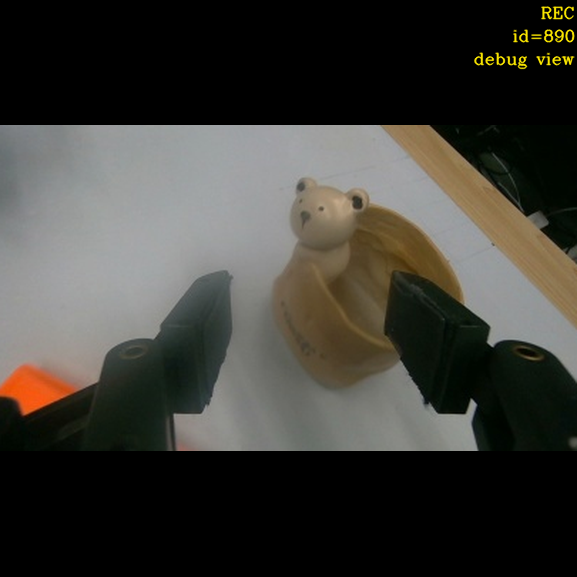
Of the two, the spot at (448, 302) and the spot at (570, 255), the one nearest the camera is the spot at (448, 302).
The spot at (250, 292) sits 20.7 cm from the camera.
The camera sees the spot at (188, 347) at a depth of 7.2 cm.
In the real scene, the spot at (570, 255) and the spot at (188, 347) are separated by 167.5 cm, point to point.
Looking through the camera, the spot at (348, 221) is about 12.7 cm away.
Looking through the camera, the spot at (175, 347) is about 7.2 cm away.
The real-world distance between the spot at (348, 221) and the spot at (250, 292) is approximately 10.0 cm.
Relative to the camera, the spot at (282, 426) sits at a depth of 16.9 cm.
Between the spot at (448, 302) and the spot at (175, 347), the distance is 7.0 cm.
